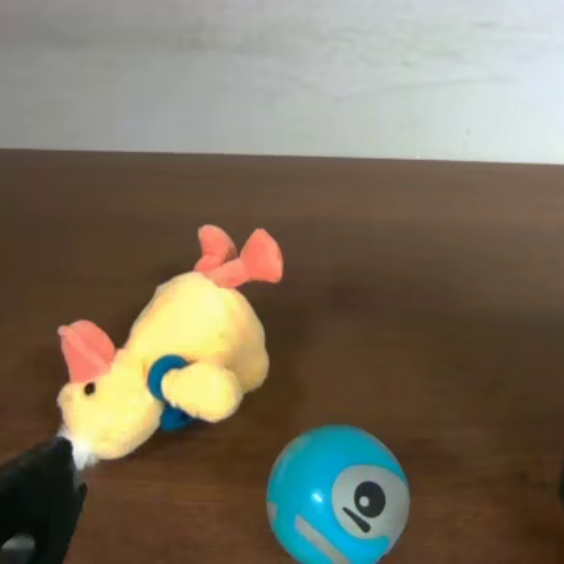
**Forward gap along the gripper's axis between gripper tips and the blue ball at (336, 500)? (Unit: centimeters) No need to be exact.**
It's 6cm.

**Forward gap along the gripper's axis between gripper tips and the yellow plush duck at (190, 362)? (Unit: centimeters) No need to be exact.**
It's 14cm.

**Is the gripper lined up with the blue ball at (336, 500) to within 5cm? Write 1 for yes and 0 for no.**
0

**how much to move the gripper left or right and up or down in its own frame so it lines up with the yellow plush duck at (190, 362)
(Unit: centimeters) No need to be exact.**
Shift 7cm to the left and 8cm down.

